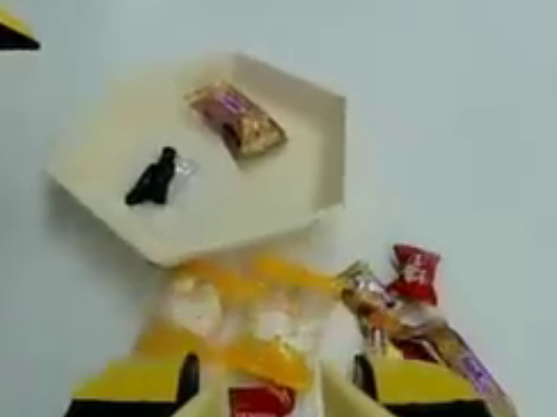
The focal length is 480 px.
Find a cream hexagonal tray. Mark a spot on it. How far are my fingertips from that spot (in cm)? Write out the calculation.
Where the fingertips would meet: at (323, 343), depth ≈ 12.8 cm
Cream hexagonal tray: at (228, 202), depth ≈ 31.7 cm
Ahead = object depth − fingertip depth = 31.7 − 12.8 = 18.9 cm
Right of the fingertips ≈ -4.8 cm
Down from the fingertips ≈ -1.8 cm
Total distance = √(ahead² + right² + down²) = √(18.9² + (-4.8)² + (-1.8)²) = 19.6 cm
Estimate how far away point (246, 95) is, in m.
0.40
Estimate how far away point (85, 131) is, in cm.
33.7
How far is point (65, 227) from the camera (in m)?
0.30
